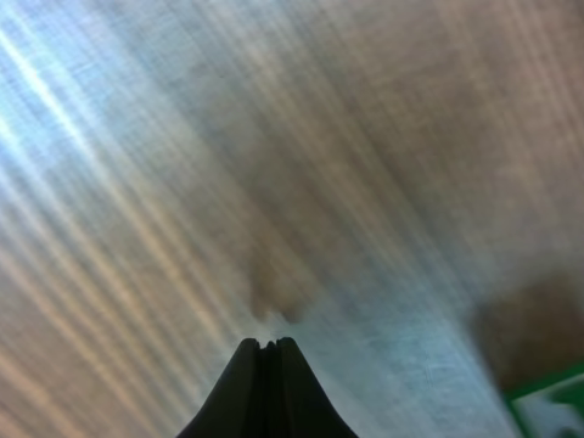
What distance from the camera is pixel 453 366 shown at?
0.11 meters

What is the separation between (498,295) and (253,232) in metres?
0.06

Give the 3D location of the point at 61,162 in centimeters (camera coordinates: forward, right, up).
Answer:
(8.8, -5.3, 1.3)

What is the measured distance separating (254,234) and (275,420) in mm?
41

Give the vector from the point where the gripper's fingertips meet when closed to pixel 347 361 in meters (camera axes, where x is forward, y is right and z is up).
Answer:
(0.015, 0.021, -0.006)

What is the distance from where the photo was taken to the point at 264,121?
0.274 feet

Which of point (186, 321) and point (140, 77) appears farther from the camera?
point (186, 321)

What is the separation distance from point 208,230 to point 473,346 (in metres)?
0.08

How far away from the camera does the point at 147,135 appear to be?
0.09 metres

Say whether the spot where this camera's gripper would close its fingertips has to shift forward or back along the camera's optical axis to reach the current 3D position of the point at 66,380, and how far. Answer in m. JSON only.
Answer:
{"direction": "forward", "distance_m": 0.021}

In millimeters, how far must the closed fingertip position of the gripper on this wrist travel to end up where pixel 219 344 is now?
19

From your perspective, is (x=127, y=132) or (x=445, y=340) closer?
(x=127, y=132)

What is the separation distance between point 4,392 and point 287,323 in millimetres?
96

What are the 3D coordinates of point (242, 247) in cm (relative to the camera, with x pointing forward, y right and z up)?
(9.6, -1.2, -0.7)

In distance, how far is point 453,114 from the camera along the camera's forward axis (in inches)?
3.25

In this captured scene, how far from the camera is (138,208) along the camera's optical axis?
9.2cm

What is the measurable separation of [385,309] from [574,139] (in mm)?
56

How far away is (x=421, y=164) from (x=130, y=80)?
6.4 centimetres

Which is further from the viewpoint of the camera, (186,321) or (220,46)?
(186,321)

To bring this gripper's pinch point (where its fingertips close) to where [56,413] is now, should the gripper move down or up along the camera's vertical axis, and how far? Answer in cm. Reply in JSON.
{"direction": "down", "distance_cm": 2.9}

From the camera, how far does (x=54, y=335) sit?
109mm

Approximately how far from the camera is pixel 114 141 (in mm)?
86

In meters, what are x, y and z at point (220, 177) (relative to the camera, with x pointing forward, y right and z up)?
(0.089, -0.016, 0.009)

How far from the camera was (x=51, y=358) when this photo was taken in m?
0.11

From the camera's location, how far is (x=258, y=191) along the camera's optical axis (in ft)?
0.29
